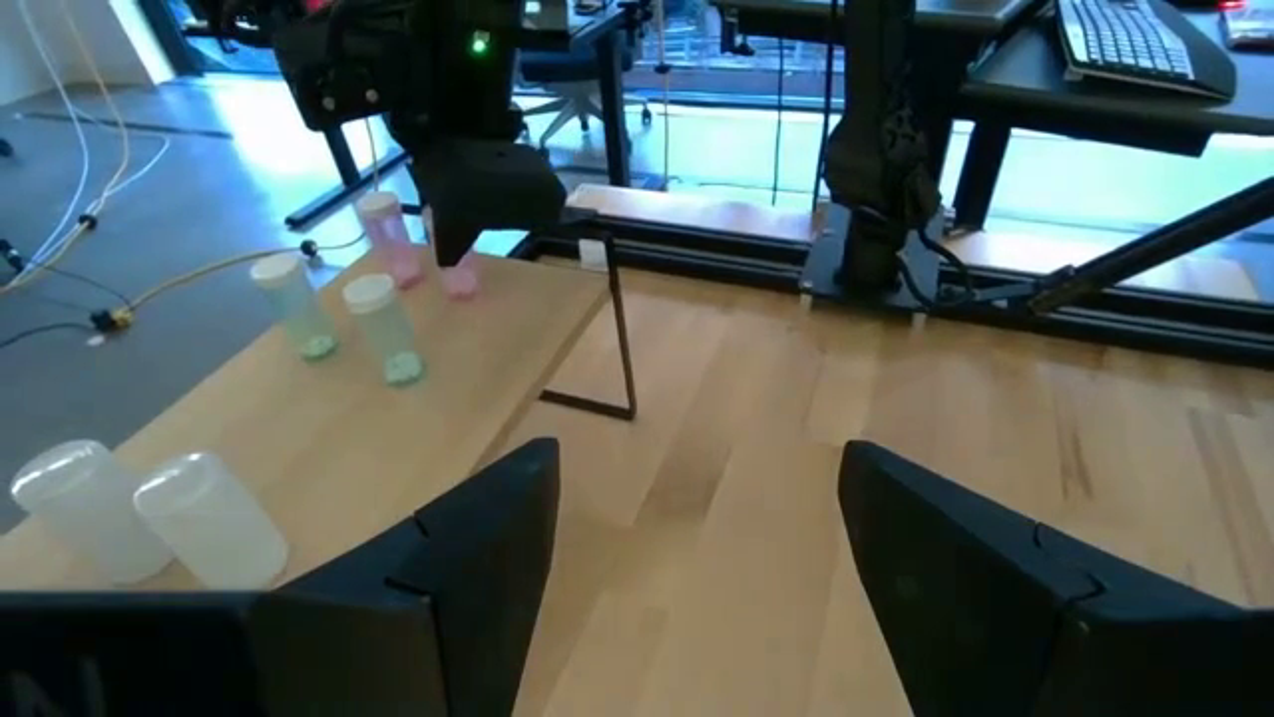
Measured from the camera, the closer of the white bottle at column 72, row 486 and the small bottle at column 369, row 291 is the white bottle.
